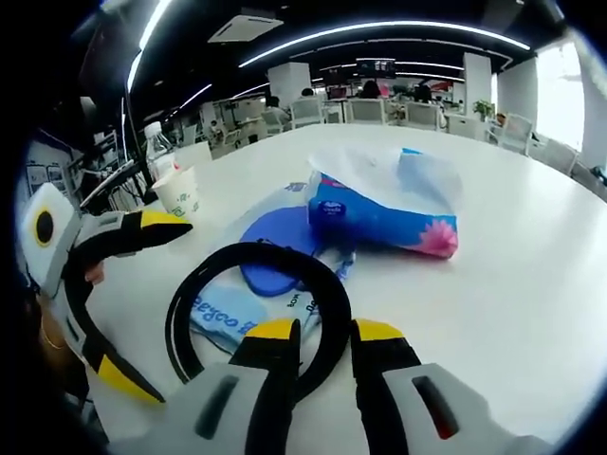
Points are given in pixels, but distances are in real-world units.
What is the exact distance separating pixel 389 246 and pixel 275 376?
0.15 m

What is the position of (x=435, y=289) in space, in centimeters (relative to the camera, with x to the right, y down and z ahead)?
(9.1, 4.7, 13.6)

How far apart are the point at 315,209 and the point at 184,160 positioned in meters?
2.08

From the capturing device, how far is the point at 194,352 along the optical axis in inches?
4.13

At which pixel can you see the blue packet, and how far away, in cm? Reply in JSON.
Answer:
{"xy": [228, 312], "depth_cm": 12.6}

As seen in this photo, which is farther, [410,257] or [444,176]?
[410,257]

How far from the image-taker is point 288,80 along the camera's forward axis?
3792 mm

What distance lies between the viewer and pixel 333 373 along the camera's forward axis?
0.324 feet

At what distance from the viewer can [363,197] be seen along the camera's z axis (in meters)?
0.15

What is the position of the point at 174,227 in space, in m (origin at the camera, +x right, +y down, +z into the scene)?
(-0.133, -0.003, 0.146)

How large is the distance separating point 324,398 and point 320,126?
1.06 m

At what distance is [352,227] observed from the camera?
0.541 feet

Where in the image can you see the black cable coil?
(203, 281)

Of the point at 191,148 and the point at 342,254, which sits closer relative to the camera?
the point at 342,254

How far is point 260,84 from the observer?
13.041ft

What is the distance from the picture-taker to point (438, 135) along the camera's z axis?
24.78 inches

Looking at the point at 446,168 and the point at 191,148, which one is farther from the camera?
the point at 191,148

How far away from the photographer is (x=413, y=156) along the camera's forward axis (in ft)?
0.49

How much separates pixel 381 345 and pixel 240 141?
464.4cm
